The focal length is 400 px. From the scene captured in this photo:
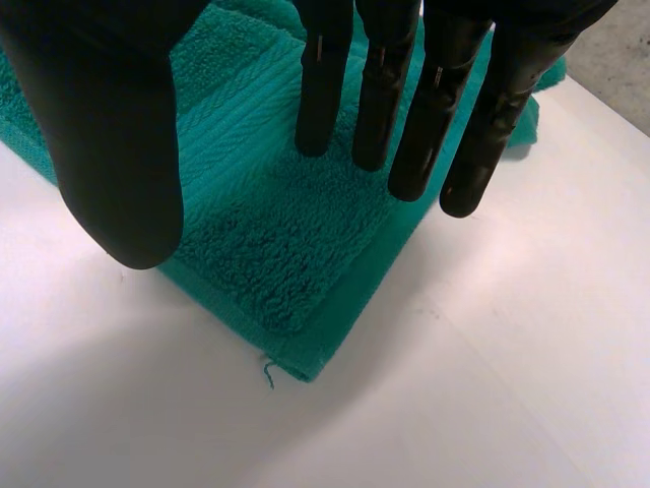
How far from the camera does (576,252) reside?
0.782ft

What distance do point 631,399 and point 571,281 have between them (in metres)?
0.06

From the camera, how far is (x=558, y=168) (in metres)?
0.31

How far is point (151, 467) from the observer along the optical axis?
94 millimetres

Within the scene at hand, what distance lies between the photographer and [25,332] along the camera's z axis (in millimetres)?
102

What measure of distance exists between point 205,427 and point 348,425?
42 millimetres

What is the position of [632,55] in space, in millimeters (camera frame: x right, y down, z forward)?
(399, -238, 510)

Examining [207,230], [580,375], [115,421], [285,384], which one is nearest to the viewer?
[115,421]

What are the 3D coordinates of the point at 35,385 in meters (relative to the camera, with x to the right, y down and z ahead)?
(-0.069, 0.035, 0.096)

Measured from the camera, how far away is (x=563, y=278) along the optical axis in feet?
0.71

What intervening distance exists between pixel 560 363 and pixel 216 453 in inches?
5.79

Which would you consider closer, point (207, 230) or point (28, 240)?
point (28, 240)

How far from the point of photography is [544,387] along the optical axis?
6.23 inches

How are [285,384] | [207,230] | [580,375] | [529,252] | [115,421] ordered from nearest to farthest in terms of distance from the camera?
[115,421] < [285,384] < [207,230] < [580,375] < [529,252]

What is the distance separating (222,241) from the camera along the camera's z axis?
0.14 m

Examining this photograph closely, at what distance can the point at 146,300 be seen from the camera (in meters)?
0.12

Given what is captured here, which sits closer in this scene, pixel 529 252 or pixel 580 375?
pixel 580 375

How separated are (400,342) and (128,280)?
0.309ft

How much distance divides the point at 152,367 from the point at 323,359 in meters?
0.05

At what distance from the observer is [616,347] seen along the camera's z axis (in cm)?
19.4

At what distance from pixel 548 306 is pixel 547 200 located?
0.339 ft

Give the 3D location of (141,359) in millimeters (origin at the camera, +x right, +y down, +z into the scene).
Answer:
(-49, 32, 108)

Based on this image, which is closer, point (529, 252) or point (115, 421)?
point (115, 421)
